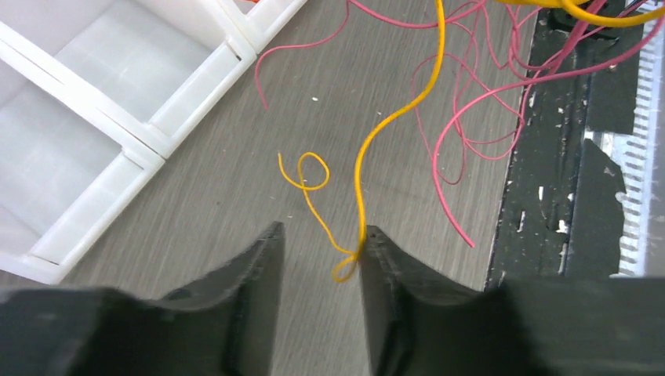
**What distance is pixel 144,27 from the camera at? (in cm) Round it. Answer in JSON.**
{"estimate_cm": 33}

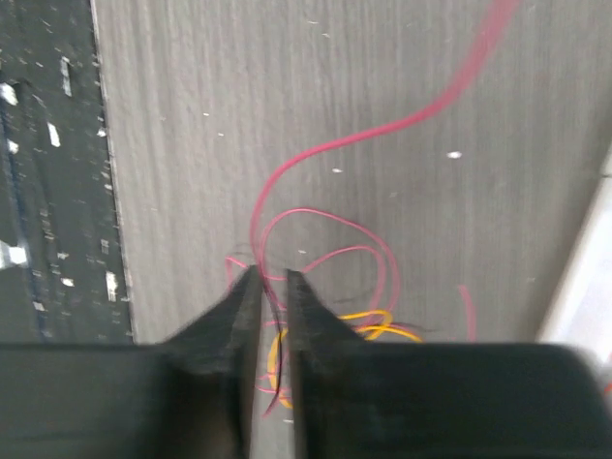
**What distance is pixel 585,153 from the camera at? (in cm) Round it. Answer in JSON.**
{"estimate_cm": 22}

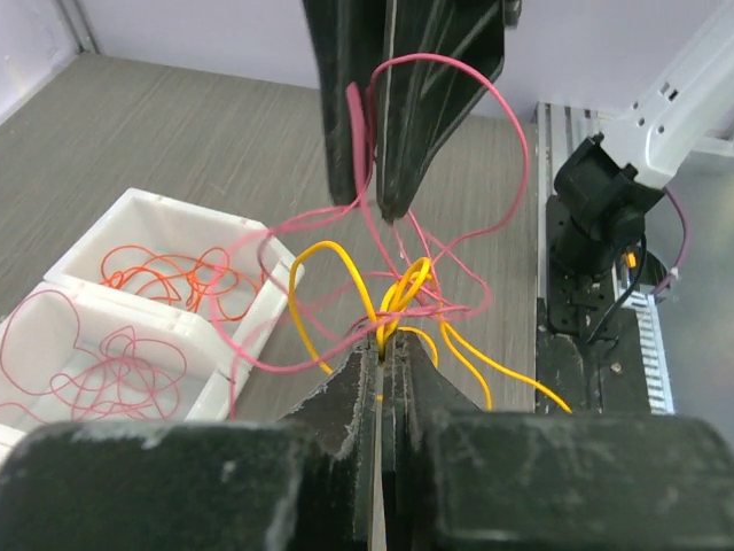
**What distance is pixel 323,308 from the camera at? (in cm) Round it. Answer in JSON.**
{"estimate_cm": 51}

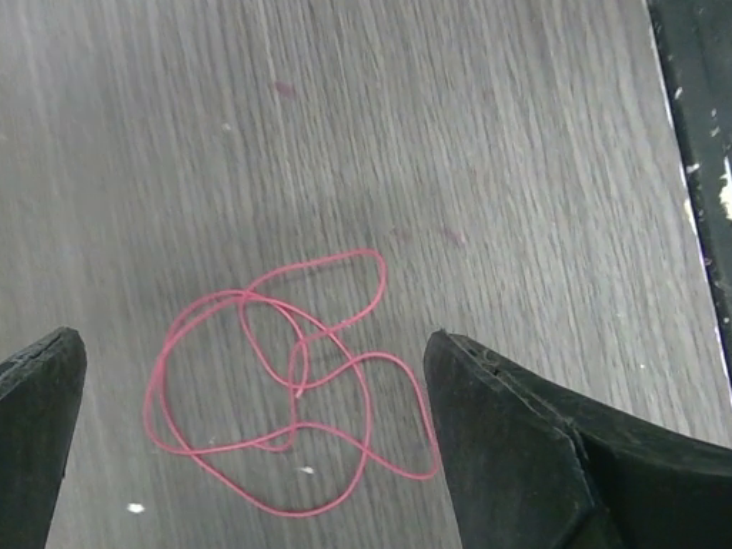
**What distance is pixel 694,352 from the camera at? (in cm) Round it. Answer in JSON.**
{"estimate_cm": 20}

